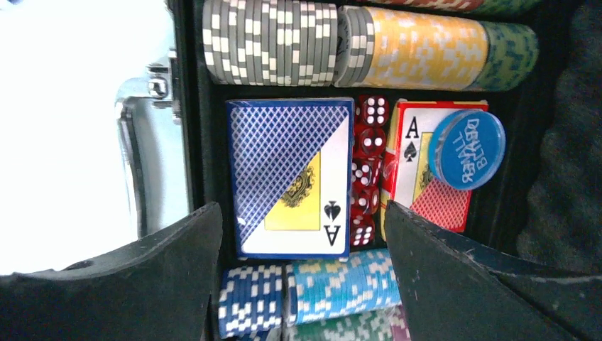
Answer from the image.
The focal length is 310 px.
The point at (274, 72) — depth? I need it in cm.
14.2
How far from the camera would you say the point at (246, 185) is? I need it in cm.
16.5
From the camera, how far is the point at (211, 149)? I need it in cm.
14.6
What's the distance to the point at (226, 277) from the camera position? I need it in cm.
17.3
